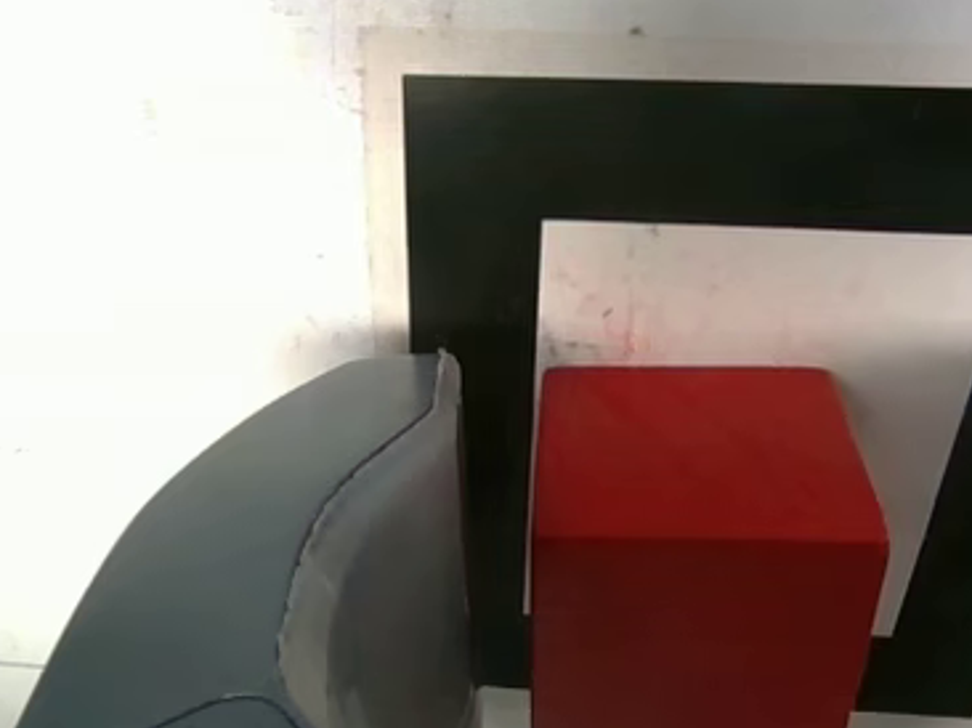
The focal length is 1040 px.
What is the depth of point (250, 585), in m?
0.085
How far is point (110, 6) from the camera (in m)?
0.127
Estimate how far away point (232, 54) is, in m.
0.129
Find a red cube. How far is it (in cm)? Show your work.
Pixel: (710, 546)
Edges: (531, 570), (882, 574)
Size in the image = √((882 − 531)² + (574 − 570)²) = 351 px
Real size ≈ 3.9 cm
Depth = focal length × real size ÷ size in the image = 1040 × 3.9 ÷ 351 = 11.6 cm
